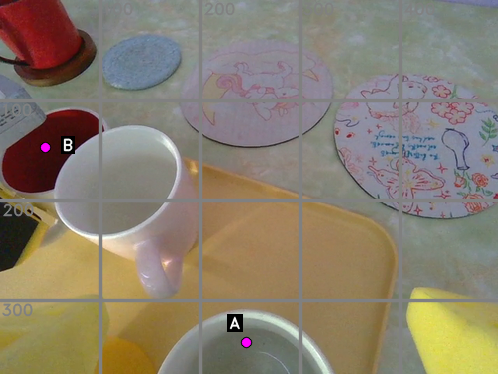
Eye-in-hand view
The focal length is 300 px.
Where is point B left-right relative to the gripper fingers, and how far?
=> 185 millimeters left.
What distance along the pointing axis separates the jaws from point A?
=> 44 millimeters.
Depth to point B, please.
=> 267 millimeters.
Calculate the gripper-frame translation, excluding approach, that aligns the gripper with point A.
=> 4 millimeters left, 72 millimeters down.
